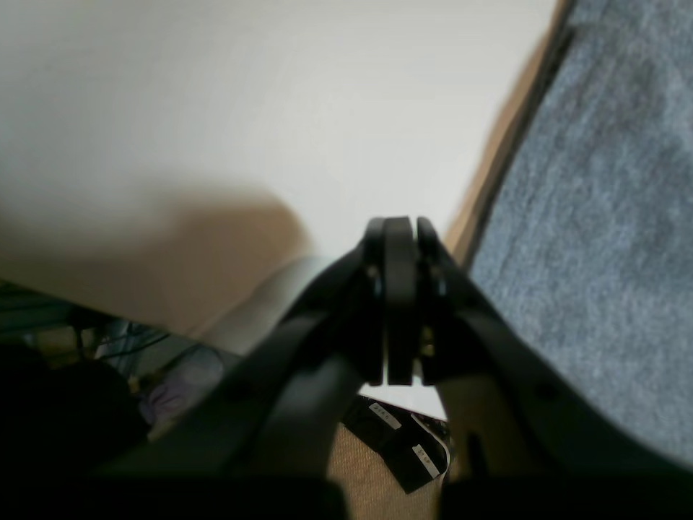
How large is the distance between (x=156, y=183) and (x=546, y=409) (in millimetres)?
163

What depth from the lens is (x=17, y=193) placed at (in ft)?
0.567

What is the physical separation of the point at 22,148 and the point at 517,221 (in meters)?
0.202

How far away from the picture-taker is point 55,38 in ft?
0.576

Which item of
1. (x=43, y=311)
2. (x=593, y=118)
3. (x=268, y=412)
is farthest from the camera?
(x=43, y=311)

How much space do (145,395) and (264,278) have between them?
0.782 meters

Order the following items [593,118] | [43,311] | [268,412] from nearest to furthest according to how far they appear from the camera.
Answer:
[268,412]
[593,118]
[43,311]

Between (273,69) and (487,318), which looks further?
(273,69)

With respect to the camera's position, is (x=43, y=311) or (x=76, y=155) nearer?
(x=76, y=155)

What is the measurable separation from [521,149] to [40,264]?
0.197 metres

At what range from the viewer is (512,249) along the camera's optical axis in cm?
15.2

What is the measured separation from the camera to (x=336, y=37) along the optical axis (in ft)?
0.539

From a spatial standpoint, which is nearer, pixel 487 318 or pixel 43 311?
pixel 487 318

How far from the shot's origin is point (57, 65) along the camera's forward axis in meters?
0.175

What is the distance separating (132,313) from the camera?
0.166 metres

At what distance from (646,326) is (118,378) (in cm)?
87.8

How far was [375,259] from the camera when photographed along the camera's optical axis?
10.4cm

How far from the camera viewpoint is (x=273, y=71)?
0.545 ft

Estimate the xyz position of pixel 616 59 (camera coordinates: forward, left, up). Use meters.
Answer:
(0.147, -0.110, 0.082)

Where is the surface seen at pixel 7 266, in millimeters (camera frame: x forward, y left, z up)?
(171, 132, -3)

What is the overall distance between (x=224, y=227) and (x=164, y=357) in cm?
80.6

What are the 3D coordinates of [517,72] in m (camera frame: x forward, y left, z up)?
(0.156, -0.071, 0.078)

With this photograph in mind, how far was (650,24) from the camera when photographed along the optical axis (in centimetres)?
15.1
